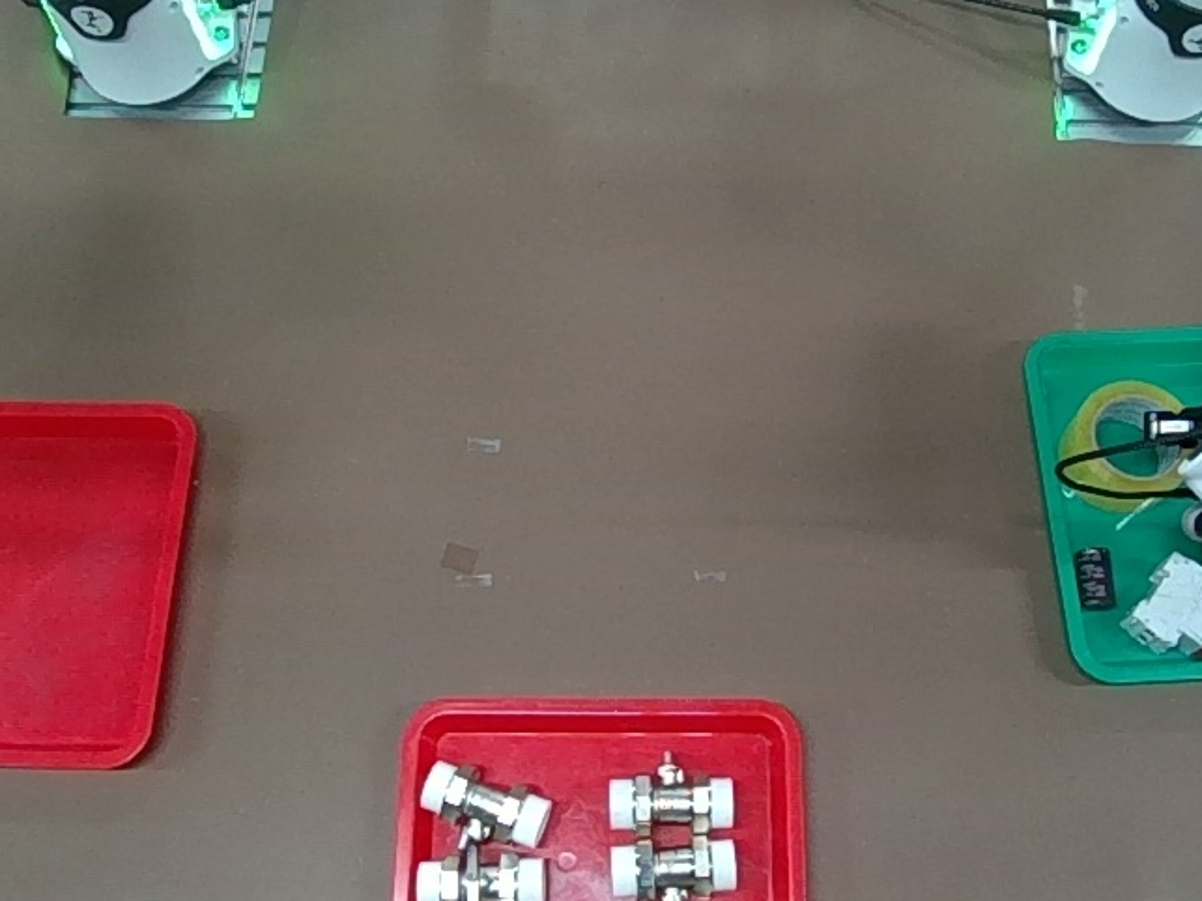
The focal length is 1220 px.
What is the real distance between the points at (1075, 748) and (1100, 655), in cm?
8.5
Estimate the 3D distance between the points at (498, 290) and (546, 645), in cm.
36.4
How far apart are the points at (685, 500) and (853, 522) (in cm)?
15.6
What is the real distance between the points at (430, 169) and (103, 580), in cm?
51.6
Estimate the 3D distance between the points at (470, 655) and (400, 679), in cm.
6.4
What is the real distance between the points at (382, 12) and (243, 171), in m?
0.24
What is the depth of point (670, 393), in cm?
116.6
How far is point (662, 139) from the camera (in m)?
1.25
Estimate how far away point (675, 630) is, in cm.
108.9
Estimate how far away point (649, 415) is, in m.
1.16
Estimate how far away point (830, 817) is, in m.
1.04
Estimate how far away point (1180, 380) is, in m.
1.17
